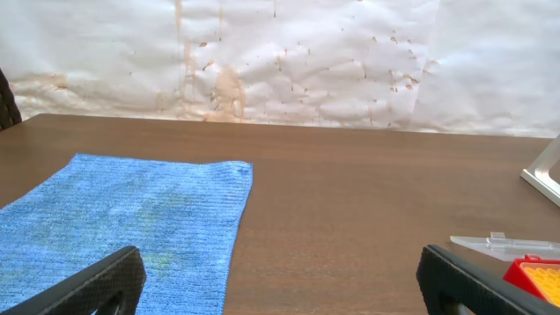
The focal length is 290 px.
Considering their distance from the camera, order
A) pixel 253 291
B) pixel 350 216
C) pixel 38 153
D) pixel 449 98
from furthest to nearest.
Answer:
pixel 449 98 → pixel 38 153 → pixel 350 216 → pixel 253 291

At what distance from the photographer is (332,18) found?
53.9cm

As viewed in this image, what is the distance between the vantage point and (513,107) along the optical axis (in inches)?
24.02

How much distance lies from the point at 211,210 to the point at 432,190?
0.331 metres

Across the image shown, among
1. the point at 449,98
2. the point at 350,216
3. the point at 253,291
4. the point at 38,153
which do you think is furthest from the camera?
the point at 449,98

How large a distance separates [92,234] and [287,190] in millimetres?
253

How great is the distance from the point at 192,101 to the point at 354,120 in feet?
1.164

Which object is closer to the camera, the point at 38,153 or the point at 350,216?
the point at 350,216

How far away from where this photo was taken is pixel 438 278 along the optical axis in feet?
0.266

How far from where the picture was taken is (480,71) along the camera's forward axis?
57.8cm

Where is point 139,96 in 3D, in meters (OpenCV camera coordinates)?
(-0.305, -0.133, 0.613)

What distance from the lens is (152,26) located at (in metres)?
0.548

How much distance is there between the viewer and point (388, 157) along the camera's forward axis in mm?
522

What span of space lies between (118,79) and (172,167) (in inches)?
11.39

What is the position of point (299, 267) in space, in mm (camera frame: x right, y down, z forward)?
(21, 117, 303)

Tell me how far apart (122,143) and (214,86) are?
0.696 ft

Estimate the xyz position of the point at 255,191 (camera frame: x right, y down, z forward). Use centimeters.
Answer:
(-3.5, 4.9, 41.6)

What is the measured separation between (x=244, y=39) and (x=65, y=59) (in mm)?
379

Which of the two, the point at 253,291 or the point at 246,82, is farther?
the point at 246,82

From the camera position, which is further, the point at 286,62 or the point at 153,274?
the point at 286,62

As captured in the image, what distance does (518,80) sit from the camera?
585mm

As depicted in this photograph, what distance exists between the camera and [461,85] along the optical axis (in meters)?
0.590

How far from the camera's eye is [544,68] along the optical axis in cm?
57.3
